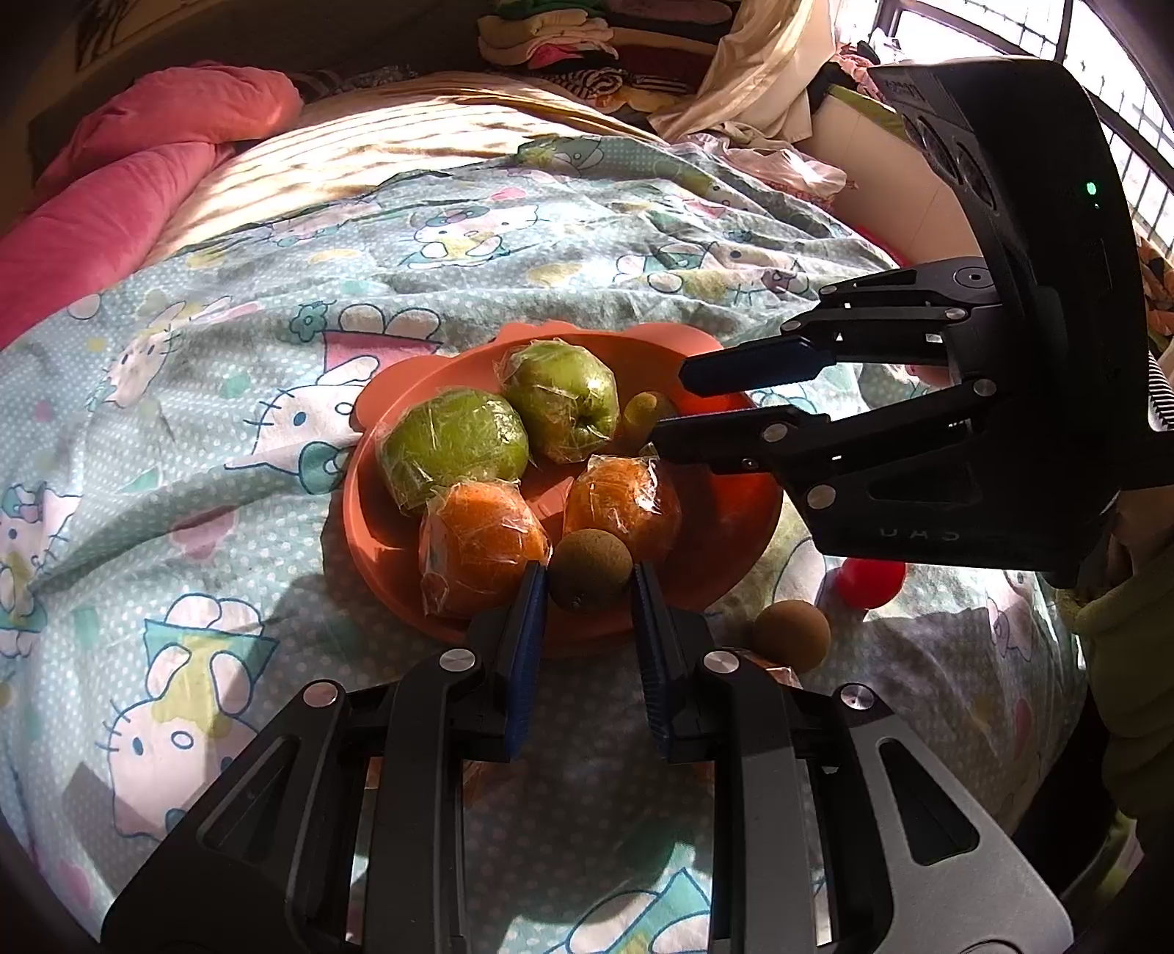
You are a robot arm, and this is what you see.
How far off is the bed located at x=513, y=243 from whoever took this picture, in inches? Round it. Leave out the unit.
11

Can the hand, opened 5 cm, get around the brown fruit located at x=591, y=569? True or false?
True

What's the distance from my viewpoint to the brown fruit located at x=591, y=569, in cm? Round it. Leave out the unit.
11

